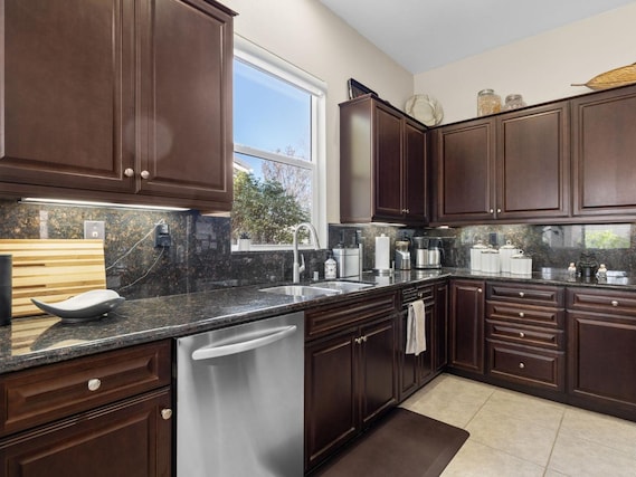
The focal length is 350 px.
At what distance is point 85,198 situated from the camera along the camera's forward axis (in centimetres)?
138

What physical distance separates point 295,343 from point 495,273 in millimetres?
2334

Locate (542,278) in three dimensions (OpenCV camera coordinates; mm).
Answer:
(1835, 329, 2815)

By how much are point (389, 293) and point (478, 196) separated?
1.67 meters

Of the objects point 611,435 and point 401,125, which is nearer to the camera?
point 611,435

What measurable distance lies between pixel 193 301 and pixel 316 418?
2.93ft

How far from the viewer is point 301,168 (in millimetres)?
2877

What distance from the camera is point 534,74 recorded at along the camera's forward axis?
3.40 meters

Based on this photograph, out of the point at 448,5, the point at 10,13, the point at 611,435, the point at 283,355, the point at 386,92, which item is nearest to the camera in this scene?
the point at 10,13

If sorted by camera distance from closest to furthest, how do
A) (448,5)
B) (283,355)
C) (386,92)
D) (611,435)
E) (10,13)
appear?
(10,13) → (283,355) → (611,435) → (448,5) → (386,92)

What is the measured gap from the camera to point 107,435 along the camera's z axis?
3.58 feet

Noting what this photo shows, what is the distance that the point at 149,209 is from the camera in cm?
181

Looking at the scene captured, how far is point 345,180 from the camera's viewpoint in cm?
306

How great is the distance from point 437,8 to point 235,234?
256cm

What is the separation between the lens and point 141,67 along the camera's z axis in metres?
1.49

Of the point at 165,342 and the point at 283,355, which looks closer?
the point at 165,342

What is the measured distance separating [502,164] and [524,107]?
521mm

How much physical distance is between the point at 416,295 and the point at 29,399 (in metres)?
2.37

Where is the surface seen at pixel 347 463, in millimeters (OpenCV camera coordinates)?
(165, 1267, 1957)

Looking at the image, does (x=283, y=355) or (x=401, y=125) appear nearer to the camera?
(x=283, y=355)

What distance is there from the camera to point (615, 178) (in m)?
2.71

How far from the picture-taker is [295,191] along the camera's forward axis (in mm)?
2823

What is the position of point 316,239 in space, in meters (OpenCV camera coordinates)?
(-0.01, 0.01, 2.49)
